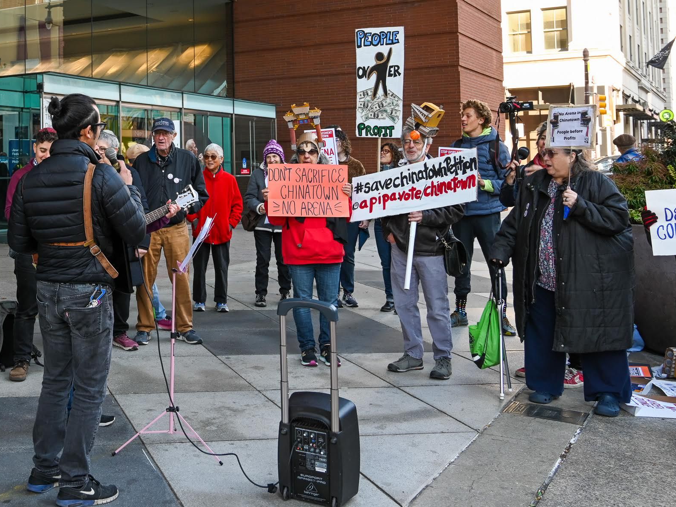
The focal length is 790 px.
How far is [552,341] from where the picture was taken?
5.85 metres

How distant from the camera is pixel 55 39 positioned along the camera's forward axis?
1929 cm

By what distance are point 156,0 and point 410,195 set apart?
59.4ft

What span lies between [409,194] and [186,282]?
7.68 ft

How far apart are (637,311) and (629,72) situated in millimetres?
44584

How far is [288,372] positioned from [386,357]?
3.35 ft

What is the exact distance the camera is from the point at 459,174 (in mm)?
6566

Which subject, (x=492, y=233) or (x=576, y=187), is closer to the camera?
(x=576, y=187)

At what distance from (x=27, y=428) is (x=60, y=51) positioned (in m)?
16.2

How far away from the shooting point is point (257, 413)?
5.58 metres

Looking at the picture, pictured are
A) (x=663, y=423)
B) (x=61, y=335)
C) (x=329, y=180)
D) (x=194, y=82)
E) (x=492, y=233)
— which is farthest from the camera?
(x=194, y=82)

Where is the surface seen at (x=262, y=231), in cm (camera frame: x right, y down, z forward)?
(-96, -28, 1009)

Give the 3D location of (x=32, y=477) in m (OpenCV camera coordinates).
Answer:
(-1.61, 1.18, 4.18)

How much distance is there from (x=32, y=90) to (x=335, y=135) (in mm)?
9051

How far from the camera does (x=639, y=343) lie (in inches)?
293

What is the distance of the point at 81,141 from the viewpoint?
4.14 m

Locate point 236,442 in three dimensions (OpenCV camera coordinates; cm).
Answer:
(-63, 118, 497)

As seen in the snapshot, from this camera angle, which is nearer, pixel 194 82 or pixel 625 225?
pixel 625 225

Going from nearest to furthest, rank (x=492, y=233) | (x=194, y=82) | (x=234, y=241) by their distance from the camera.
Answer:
1. (x=492, y=233)
2. (x=234, y=241)
3. (x=194, y=82)

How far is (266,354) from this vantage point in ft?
24.2

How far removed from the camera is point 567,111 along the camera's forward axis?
567 centimetres

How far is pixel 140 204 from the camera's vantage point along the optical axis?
4361 millimetres
